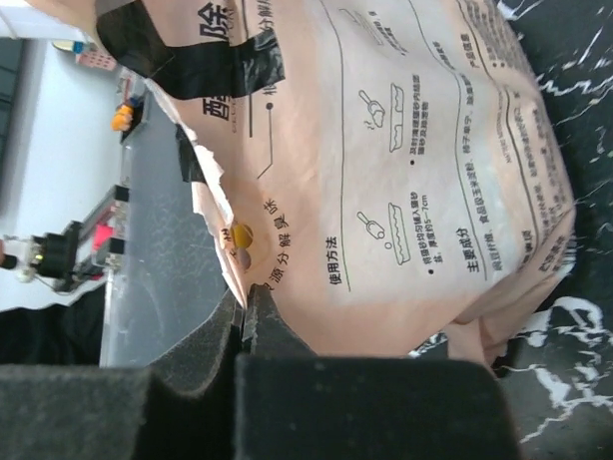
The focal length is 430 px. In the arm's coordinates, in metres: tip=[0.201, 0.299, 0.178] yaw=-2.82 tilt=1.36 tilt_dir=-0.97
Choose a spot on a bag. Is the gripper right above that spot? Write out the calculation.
Bag: pixel (382, 194)
Where the gripper would land: (454, 327)
Offset right in the image ≈ 0.032 m (as if seen from straight overhead; perspective puts the point's pixel left of the landing spot)
Offset up in the image ≈ 0.037 m
Image right, in the arm's axes = (cos(yaw), sin(yaw)) = (cos(-2.82), sin(-2.82)) = (-0.949, -0.316)
Image up, in the arm's axes = (-sin(yaw), cos(yaw)) = (0.316, -0.949)
Move = offset right * image right + offset up * image up = 0.032 * (-0.949, -0.316) + 0.037 * (0.316, -0.949) = (-0.019, -0.045) m
Goal = tip + move = (0.201, 0.299) + (-0.019, -0.045) = (0.182, 0.254) m
Length of the move = sqrt((-0.019)^2 + (-0.045)^2) = 0.049 m
Lined up (within 0.02 m)? 0.049 >= 0.02, so no
